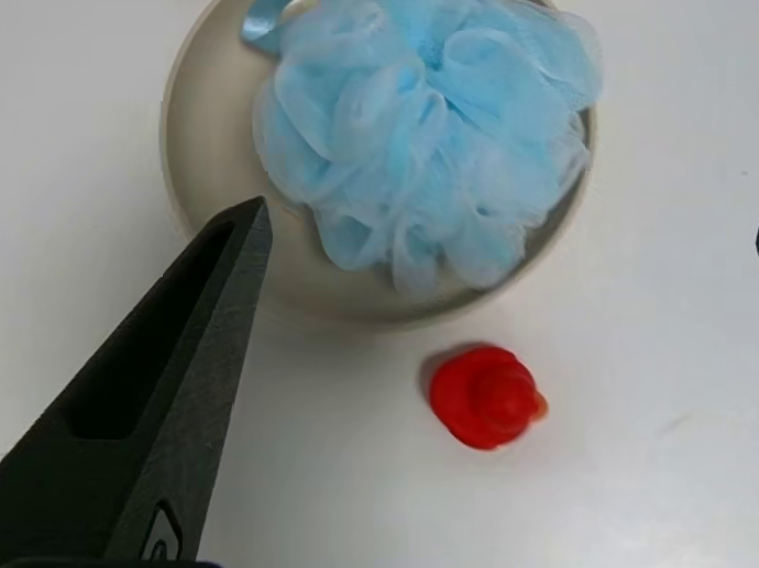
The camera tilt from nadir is 14 deg.
